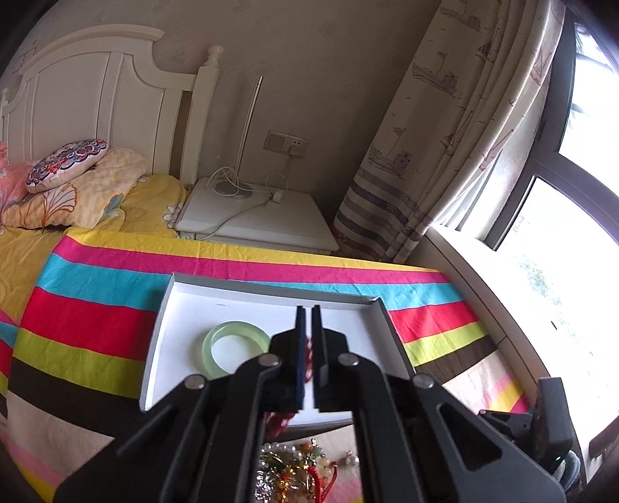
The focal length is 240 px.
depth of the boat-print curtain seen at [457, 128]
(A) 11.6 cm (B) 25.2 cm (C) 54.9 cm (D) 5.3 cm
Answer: C
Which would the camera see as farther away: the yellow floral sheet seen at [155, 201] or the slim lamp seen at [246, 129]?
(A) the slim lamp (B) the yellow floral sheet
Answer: A
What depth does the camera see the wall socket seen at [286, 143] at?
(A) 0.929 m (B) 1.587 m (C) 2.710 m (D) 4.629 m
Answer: A
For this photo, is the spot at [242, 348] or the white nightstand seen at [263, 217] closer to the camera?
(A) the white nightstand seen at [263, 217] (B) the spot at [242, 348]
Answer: B
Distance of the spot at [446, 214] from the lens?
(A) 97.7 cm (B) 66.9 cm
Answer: B
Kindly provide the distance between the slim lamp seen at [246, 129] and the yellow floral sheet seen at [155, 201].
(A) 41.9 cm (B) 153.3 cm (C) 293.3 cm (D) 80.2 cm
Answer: A
